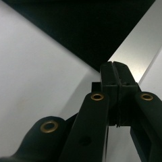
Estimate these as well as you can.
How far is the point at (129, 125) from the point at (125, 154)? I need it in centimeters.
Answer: My estimate is 2.5 cm.
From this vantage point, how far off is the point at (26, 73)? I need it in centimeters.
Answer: It's about 10.8 cm away.
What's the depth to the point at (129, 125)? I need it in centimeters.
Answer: Maybe 8.3 cm.
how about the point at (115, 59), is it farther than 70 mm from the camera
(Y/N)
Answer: Y
